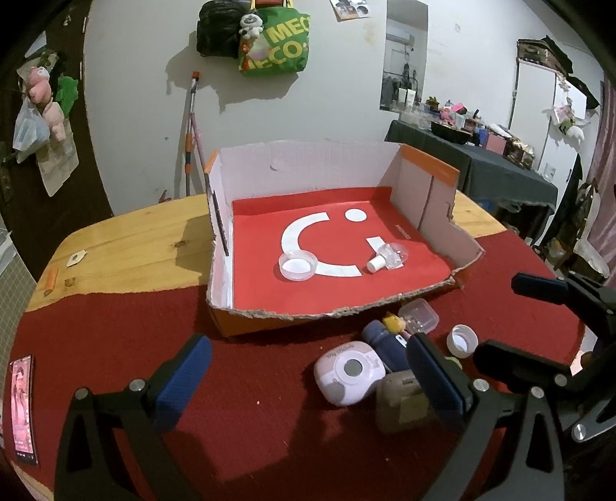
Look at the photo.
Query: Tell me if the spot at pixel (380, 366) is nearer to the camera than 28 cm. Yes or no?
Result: yes
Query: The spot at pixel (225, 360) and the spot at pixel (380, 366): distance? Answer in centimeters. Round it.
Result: 13 cm
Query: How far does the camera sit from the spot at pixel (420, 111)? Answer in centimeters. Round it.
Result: 103 cm
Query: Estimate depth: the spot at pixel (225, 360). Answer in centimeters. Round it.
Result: 18 cm
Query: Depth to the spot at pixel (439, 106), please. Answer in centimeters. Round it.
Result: 103 cm
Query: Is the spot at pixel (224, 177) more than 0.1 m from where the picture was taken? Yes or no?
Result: yes
